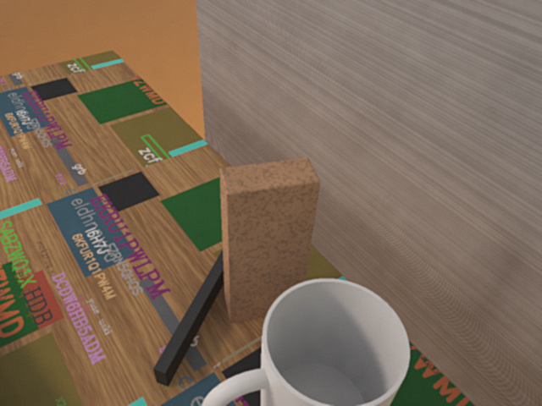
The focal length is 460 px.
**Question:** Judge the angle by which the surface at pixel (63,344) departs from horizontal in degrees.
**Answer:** 0

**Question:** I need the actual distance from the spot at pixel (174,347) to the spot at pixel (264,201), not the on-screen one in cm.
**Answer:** 12.0

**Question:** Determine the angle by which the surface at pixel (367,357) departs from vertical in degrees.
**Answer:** 1

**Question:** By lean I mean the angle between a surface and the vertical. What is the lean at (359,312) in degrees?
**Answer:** 1

